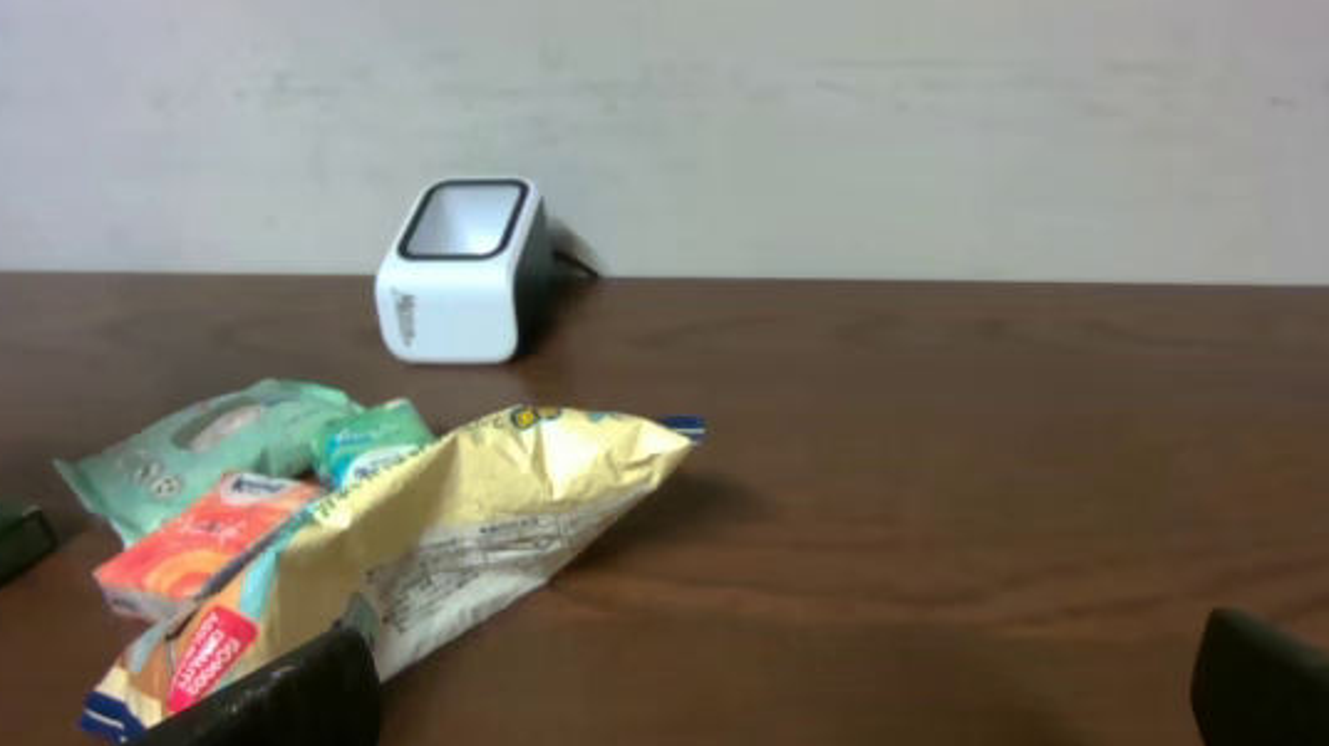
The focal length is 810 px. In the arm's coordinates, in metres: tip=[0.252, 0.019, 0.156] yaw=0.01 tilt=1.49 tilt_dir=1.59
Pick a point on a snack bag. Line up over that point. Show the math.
Snack bag: pixel (157, 576)
Going straight down, the gripper lands: below the image
Offset right in the image ≈ -0.247 m
Offset up in the image ≈ 0.172 m
Image right, in the arm's axes = (cos(yaw), sin(yaw)) = (cos(0.01), sin(0.01)) = (1.000, 0.010)
Image up, in the arm's axes = (-sin(yaw), cos(yaw)) = (-0.010, 1.000)
Move = offset right × image right + offset up × image up = -0.247 × (1.000, 0.010) + 0.172 × (-0.010, 1.000) = (-0.249, 0.170) m
Target = tip + move = (0.252, 0.019) + (-0.249, 0.170) = (0.003, 0.189) m
Distance to move = √((-0.249)² + 0.170²) = 0.301 m
Lined up before moving (within 0.02 m)? 0.301 ≥ 0.02, so no
